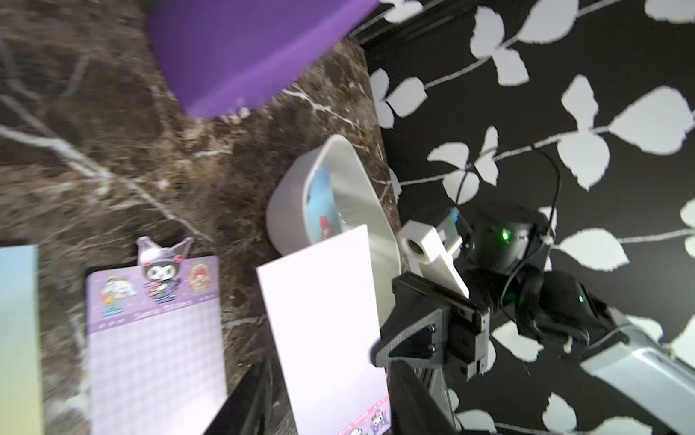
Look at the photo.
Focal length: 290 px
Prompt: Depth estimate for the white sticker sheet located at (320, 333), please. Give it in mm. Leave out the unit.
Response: 231

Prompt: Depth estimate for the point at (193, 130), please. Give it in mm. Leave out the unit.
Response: 249

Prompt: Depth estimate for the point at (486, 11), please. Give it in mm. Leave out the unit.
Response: 625

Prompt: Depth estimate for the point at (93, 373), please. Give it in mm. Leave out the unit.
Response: 166

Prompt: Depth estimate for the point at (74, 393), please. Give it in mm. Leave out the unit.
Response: 157

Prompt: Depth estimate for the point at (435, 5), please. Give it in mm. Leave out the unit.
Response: 637

